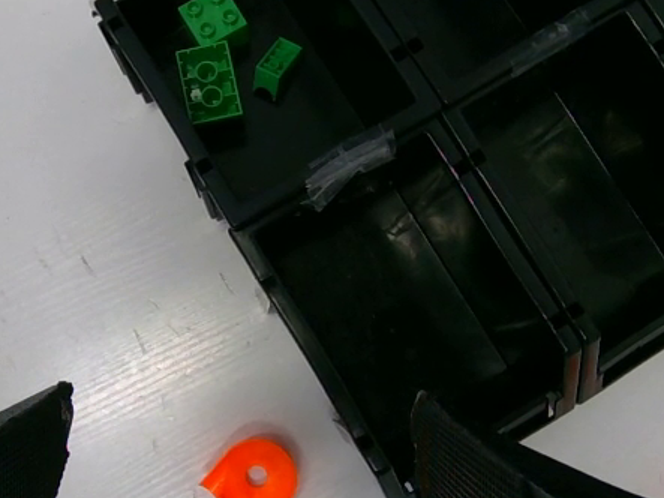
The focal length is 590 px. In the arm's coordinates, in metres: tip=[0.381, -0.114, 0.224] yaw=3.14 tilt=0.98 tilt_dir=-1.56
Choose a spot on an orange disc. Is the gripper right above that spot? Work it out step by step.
Orange disc: at (255, 479)
Going straight down, the gripper lands at: (260, 391)
Gap right in the picture ~ -0.003 m
Gap up in the picture ~ -0.053 m
Picture right, in the arm's axes = (cos(yaw), sin(yaw)) = (cos(3.14), sin(3.14)) = (-1.000, 0.002)
Picture up, in the arm's axes = (-sin(yaw), cos(yaw)) = (-0.002, -1.000)
Move = gap right * picture right + gap up * picture up = -0.003 * (-1.000, 0.002) + (-0.053) * (-0.002, -1.000) = (0.003, 0.053) m
Target = tip + move = (0.381, -0.114) + (0.003, 0.053) = (0.384, -0.061) m
Distance to move = sqrt(0.003**2 + 0.053**2) = 0.053 m
Lined up (within 0.02 m)? 0.053 >= 0.02, so no
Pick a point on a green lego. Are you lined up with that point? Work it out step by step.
Green lego: at (206, 66)
Going straight down, the gripper lands at: (260, 391)
Gap right in the picture ~ -0.034 m
Gap up in the picture ~ 0.193 m
Picture right, in the arm's axes = (cos(yaw), sin(yaw)) = (cos(3.14), sin(3.14)) = (-1.000, 0.002)
Picture up, in the arm's axes = (-sin(yaw), cos(yaw)) = (-0.002, -1.000)
Move = gap right * picture right + gap up * picture up = -0.034 * (-1.000, 0.002) + 0.193 * (-0.002, -1.000) = (0.034, -0.193) m
Target = tip + move = (0.381, -0.114) + (0.034, -0.193) = (0.415, -0.307) m
Distance to move = sqrt(0.034**2 + (-0.193)**2) = 0.196 m
Lined up (within 0.02 m)? 0.196 >= 0.02, so no
